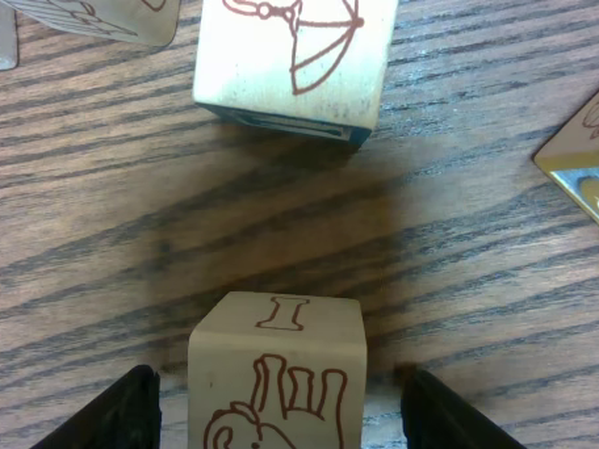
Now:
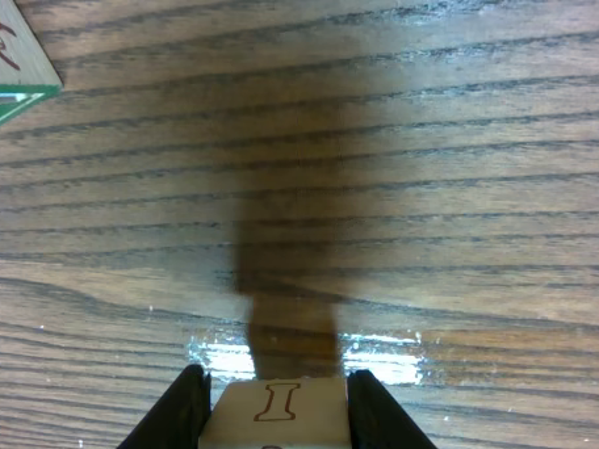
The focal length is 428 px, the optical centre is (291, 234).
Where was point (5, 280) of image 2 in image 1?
out of view
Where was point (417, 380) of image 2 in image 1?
out of view
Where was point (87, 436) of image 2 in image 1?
out of view
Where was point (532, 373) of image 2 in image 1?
out of view
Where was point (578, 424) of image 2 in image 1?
out of view
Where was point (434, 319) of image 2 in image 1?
out of view
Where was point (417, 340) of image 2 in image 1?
out of view
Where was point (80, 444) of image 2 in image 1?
out of view
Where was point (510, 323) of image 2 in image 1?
out of view
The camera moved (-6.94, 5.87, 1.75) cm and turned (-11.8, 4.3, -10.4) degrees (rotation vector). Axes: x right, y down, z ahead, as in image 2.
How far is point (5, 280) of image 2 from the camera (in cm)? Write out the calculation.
Match in image 1: out of view, so can't triangulate
Estimated depth ≈ 12.2 cm
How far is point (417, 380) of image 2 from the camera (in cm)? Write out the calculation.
Match in image 1: out of view, so can't triangulate
Estimated depth ≈ 12.1 cm
